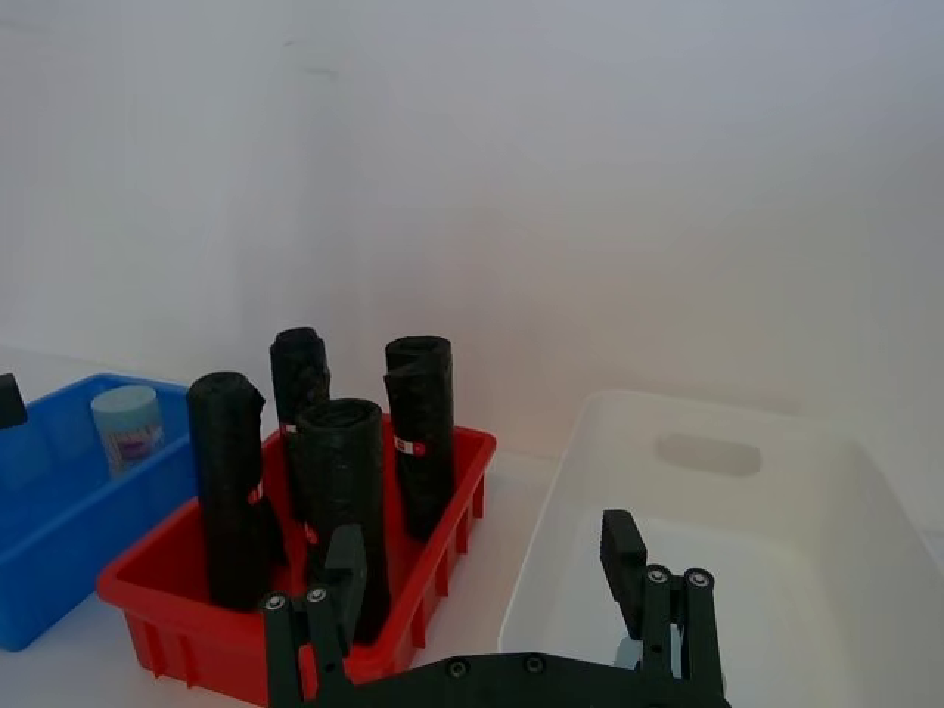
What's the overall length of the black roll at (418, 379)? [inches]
6.2
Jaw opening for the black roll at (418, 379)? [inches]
1.6
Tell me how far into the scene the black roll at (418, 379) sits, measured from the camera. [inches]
15.7
